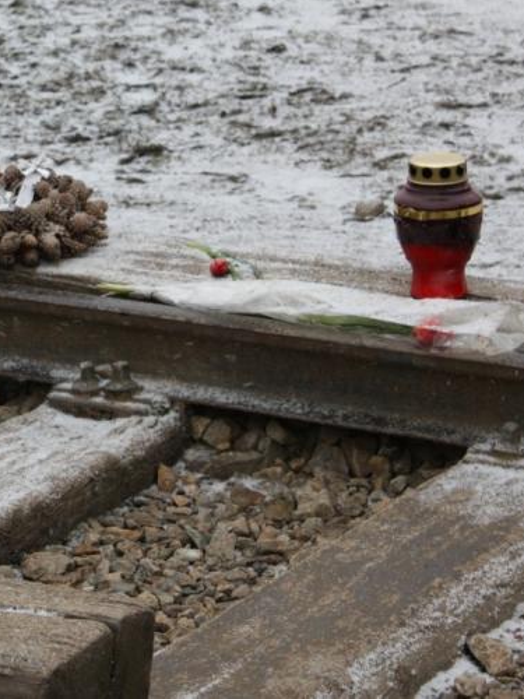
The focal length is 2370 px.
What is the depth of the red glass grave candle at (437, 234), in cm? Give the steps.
Endpoints: (437, 151), (437, 298)
True size ≈ 30.2 cm
Size in the image = 298 - 151 = 147 px
Depth = focal length · true size / size in the image = 2370 · 30.2 / 147 = 486.9 cm
